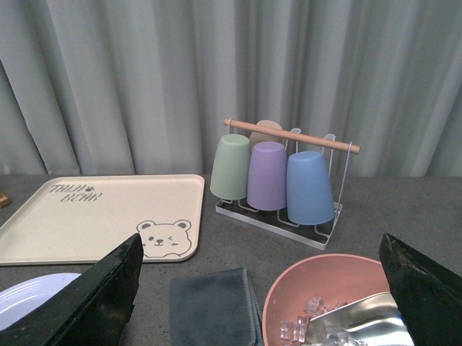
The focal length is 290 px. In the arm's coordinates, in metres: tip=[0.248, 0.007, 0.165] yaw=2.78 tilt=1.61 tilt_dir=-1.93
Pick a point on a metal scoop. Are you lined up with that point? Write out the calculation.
Metal scoop: at (360, 321)
Going straight down, the gripper lands: below the picture
Error right in the picture ≈ 0.128 m
Error up in the picture ≈ 0.126 m
Picture right, in the arm's axes = (cos(yaw), sin(yaw)) = (cos(2.78), sin(2.78)) = (-0.935, 0.354)
Picture up, in the arm's axes = (-sin(yaw), cos(yaw)) = (-0.354, -0.935)
Move = error right × picture right + error up × picture up = 0.128 × (-0.935, 0.354) + 0.126 × (-0.354, -0.935) = (-0.164, -0.072) m
Goal = tip + move = (0.248, 0.007) + (-0.164, -0.072) = (0.084, -0.065) m
Length of the move = √((-0.164)² + (-0.072)²) = 0.179 m
Lined up (within 0.02 m)? 0.179 ≥ 0.02, so no
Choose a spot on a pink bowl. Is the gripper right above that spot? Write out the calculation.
Pink bowl: at (325, 289)
Going straight down, the gripper lands: below the picture
Error right in the picture ≈ 0.105 m
Error up in the picture ≈ 0.182 m
Picture right, in the arm's axes = (cos(yaw), sin(yaw)) = (cos(2.78), sin(2.78)) = (-0.935, 0.354)
Picture up, in the arm's axes = (-sin(yaw), cos(yaw)) = (-0.354, -0.935)
Move = error right × picture right + error up × picture up = 0.105 × (-0.935, 0.354) + 0.182 × (-0.354, -0.935) = (-0.163, -0.133) m
Goal = tip + move = (0.248, 0.007) + (-0.163, -0.133) = (0.085, -0.126) m
Length of the move = √((-0.163)² + (-0.133)²) = 0.210 m
Lined up (within 0.02 m)? 0.210 ≥ 0.02, so no
